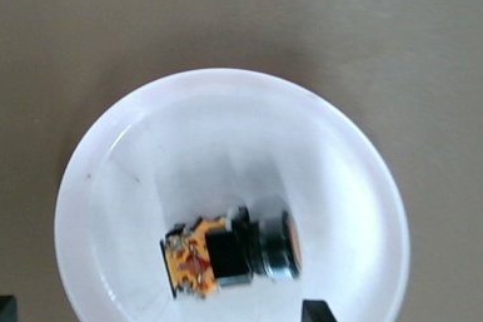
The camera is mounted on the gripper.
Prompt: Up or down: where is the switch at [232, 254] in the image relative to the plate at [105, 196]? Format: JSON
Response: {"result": "down"}

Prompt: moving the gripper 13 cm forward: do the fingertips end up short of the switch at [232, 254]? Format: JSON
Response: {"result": false}

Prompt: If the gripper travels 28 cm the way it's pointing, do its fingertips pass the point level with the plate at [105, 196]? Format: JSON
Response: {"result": true}

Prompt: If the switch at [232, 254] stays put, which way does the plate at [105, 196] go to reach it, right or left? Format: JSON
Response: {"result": "right"}

